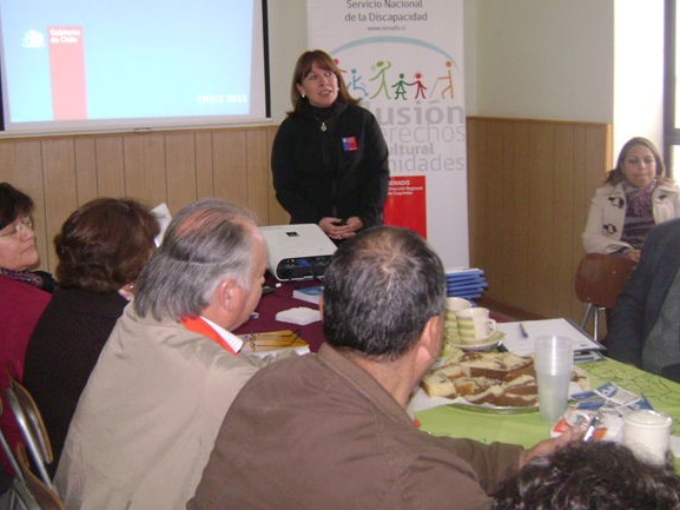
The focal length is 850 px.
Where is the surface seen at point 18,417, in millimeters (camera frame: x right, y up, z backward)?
(-747, -378, -1962)

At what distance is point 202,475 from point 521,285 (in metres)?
4.58

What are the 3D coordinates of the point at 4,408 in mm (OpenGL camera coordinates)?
(-953, -435, -2396)

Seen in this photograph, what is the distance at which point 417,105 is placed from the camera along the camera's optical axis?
5306 mm

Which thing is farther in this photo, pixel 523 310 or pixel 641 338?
pixel 523 310

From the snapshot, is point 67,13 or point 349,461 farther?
point 67,13

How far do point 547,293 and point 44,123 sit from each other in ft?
10.8

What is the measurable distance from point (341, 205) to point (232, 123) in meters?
1.19

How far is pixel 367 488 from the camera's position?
110 cm

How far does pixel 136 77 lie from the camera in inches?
196

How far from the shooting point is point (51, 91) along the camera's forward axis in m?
4.83

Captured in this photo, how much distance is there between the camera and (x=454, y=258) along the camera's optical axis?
551 cm

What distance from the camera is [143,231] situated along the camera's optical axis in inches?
91.6

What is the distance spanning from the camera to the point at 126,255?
2245 millimetres

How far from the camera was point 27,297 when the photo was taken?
2.50m

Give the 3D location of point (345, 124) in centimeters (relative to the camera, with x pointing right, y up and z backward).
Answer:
(3, 68, -442)

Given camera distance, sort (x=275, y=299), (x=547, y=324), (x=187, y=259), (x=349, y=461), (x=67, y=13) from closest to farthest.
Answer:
(x=349, y=461) → (x=187, y=259) → (x=547, y=324) → (x=275, y=299) → (x=67, y=13)

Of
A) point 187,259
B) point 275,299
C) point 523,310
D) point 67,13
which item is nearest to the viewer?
point 187,259

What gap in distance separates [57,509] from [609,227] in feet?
11.6

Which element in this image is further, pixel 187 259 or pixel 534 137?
pixel 534 137

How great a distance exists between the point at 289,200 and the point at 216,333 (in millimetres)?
2692

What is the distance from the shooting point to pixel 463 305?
2.57 m

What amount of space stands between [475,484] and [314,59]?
3.37 m
